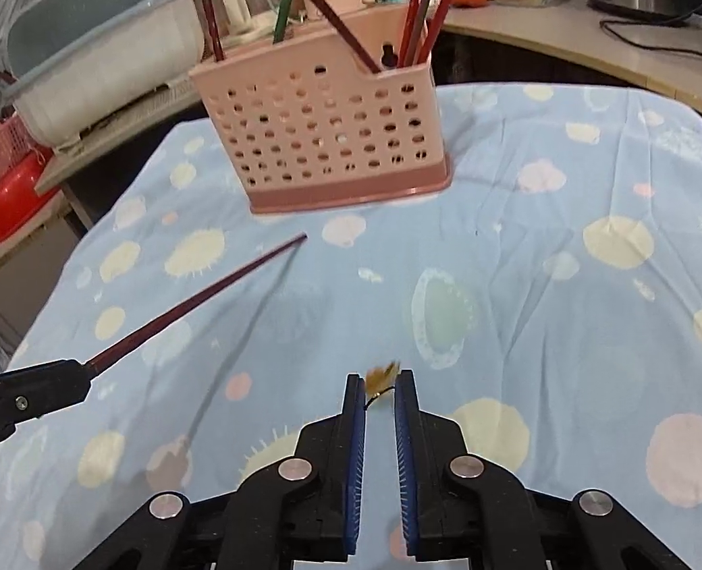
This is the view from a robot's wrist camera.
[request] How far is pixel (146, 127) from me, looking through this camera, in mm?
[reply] 592mm
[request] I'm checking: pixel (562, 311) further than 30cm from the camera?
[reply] Nope
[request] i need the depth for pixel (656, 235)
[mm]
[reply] 230mm
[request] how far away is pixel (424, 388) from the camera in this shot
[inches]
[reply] 8.5in
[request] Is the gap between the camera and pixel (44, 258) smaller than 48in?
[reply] Yep
